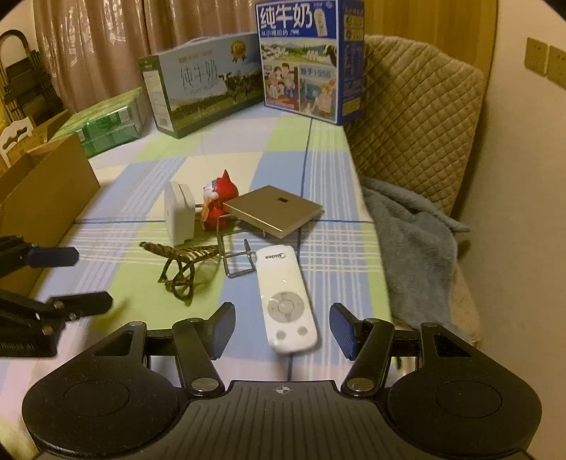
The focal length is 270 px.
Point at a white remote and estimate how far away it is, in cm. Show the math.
Position in the image: (286, 305)
Edges: (261, 304), (306, 293)
Apparent size = sqrt((306 - 261)^2 + (304 - 293)^2) = 46 px
True size: about 4.2 cm
Distance = focal length * true size / apparent size = 270 * 4.2 / 46 = 24.7 cm
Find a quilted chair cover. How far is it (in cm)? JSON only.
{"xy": [411, 139], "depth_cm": 60.0}
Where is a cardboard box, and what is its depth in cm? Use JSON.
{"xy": [311, 44], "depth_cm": 41.1}
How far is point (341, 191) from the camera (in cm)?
35.9
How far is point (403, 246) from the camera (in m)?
0.585
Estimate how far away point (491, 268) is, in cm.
59.1
